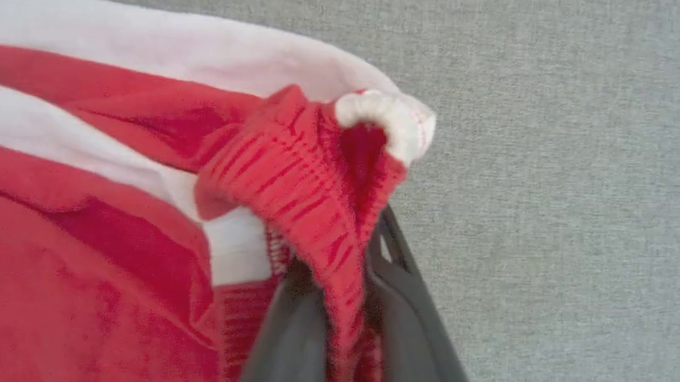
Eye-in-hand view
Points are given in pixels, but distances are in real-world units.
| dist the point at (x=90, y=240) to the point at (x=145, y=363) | 1.9 in |
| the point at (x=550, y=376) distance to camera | 7.0 in |
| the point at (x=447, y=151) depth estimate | 6.3 in |
